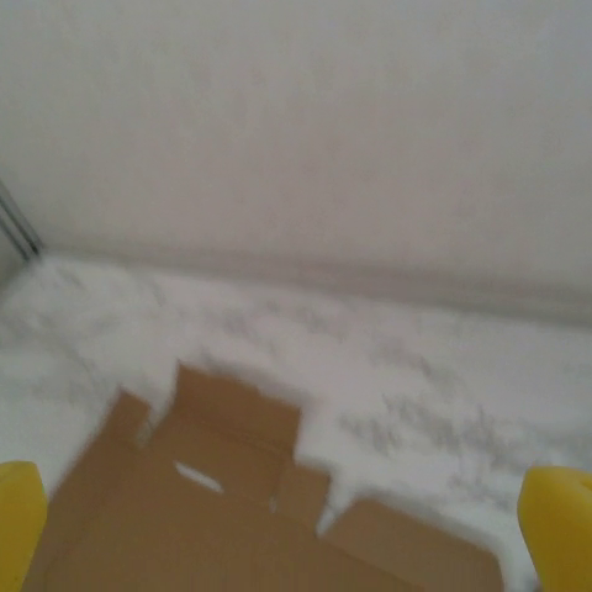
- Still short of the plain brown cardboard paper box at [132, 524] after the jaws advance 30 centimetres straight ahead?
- no
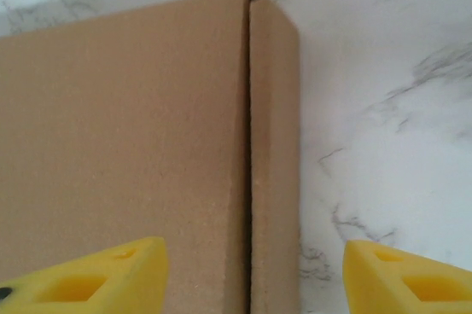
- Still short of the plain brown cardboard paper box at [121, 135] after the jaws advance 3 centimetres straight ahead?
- yes
